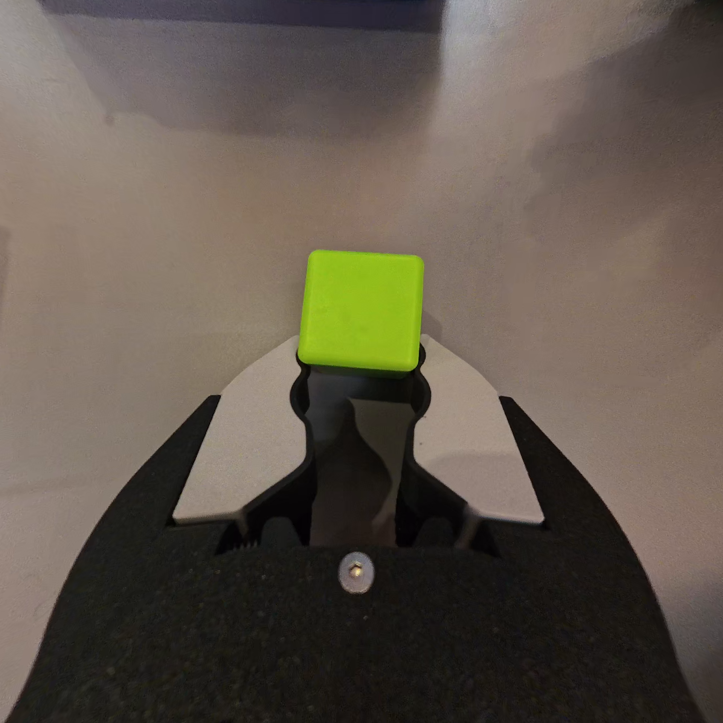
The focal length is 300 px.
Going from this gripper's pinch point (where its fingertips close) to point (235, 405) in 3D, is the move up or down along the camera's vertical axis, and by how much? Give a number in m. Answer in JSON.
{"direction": "down", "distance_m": 0.022}

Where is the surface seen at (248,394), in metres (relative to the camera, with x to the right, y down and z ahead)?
(-0.034, 0.010, 0.092)

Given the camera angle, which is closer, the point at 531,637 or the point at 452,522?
the point at 531,637

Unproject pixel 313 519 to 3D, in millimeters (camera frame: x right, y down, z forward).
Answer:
(-21, 68, 131)

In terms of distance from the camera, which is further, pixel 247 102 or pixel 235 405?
pixel 247 102

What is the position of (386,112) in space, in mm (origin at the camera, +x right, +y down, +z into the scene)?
(15, -142, 173)

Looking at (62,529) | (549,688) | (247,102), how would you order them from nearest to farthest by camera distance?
(549,688) < (62,529) < (247,102)

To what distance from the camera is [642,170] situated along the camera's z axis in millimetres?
162

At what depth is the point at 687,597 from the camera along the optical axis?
12.1cm

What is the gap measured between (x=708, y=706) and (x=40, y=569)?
27.0cm

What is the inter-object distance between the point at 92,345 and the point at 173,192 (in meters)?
0.09

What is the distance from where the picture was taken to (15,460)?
0.454ft

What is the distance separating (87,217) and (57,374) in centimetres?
8.6

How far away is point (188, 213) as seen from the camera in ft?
0.53

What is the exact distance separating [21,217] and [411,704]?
258 millimetres

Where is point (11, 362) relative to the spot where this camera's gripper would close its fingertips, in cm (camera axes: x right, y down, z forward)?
(-16.9, 1.0, 0.5)

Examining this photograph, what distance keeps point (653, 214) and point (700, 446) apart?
11.5cm

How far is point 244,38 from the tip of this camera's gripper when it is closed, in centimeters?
20.7

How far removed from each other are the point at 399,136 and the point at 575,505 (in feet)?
0.62

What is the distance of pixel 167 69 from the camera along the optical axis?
183 millimetres

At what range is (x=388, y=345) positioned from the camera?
0.339ft

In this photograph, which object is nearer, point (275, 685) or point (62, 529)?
point (275, 685)

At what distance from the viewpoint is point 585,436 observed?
0.14 m

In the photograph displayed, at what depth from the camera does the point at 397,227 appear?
158 millimetres

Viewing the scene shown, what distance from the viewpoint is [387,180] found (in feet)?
0.54

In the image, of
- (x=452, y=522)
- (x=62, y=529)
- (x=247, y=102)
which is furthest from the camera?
(x=247, y=102)

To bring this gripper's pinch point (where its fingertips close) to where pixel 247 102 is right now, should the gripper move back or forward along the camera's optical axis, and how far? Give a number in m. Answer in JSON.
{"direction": "forward", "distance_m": 0.033}
